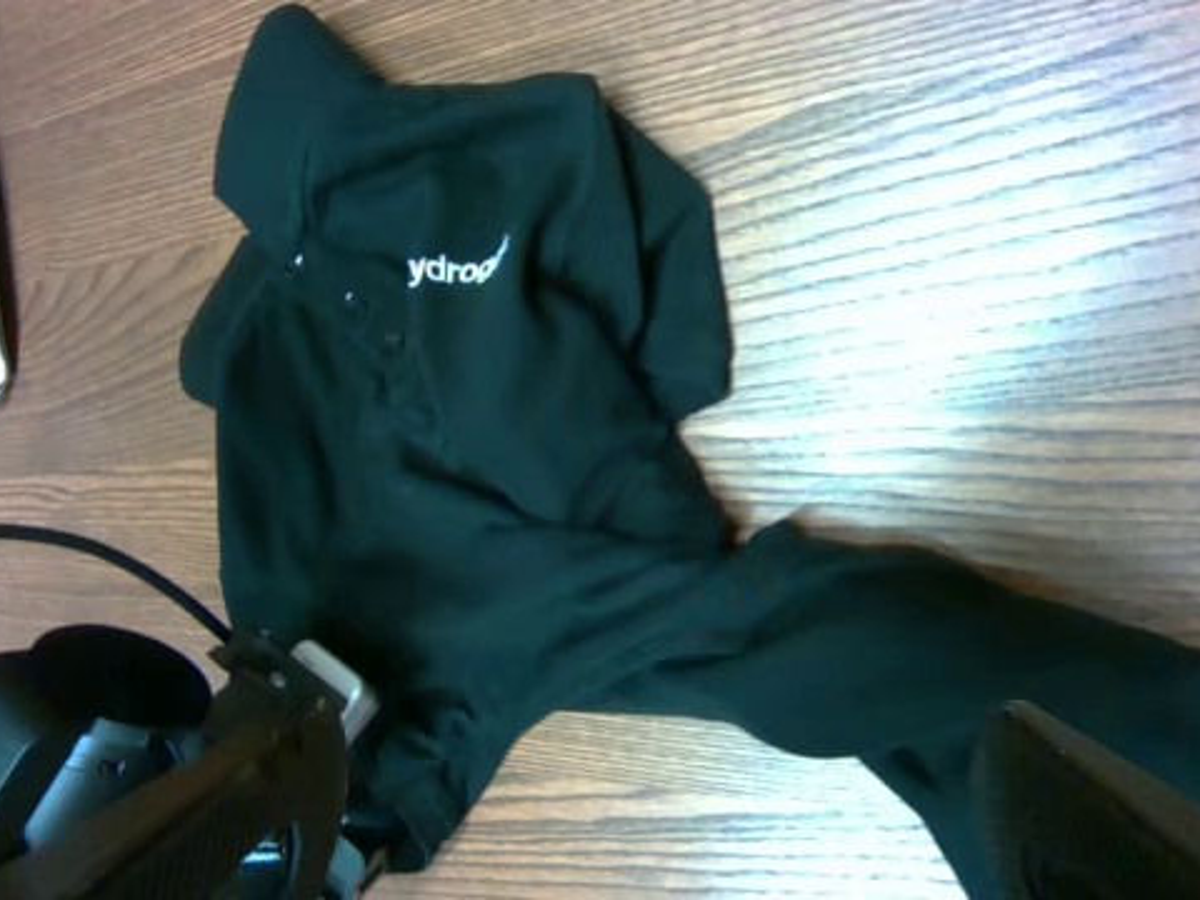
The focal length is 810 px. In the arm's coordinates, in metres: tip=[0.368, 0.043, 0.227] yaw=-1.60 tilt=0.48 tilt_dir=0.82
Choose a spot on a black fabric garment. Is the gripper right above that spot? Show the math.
Black fabric garment: at (473, 523)
Where the gripper would land: (886, 471)
Offset right in the image ≈ -0.182 m
Offset up in the image ≈ -0.034 m
Image right, in the arm's axes = (cos(yaw), sin(yaw)) = (cos(-1.60), sin(-1.60)) = (-0.029, -1.000)
Image up, in the arm's axes = (-sin(yaw), cos(yaw)) = (1.000, -0.029)
Move = offset right · image right + offset up · image up = -0.182 · (-0.029, -1.000) + (-0.034) · (1.000, -0.029) = (-0.029, 0.183) m
Goal = tip + move = (0.368, 0.043) + (-0.029, 0.183) = (0.339, 0.226) m
Length of the move = √((-0.029)² + 0.183²) = 0.185 m
Lined up (within 0.02 m)? 0.185 ≥ 0.02, so no
